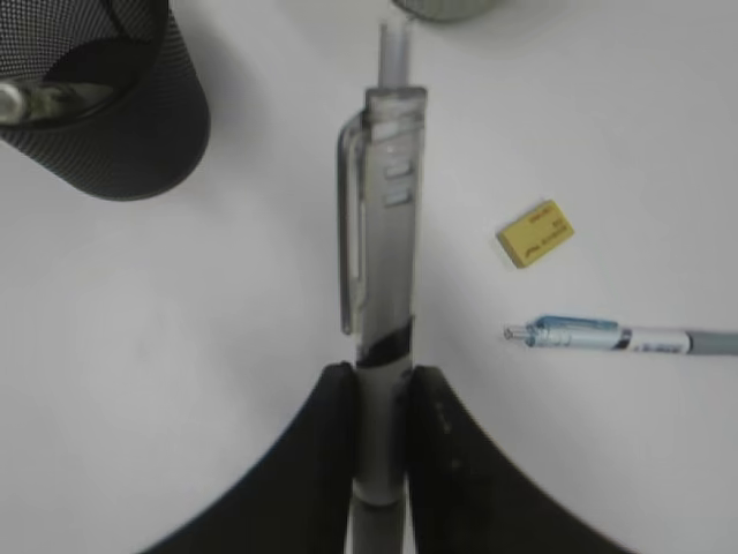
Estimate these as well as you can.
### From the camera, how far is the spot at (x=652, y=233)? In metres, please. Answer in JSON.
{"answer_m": 0.291}

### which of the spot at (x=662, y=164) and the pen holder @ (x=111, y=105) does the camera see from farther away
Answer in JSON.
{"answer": "spot at (x=662, y=164)"}

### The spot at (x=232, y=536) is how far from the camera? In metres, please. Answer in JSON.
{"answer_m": 0.063}

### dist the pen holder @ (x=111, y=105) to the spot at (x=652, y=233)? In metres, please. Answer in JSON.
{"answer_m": 0.254}

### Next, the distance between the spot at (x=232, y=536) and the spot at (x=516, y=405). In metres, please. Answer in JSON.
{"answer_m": 0.229}

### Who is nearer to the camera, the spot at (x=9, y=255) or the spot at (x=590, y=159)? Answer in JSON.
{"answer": "spot at (x=9, y=255)"}

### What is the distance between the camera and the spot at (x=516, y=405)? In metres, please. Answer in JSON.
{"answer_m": 0.272}

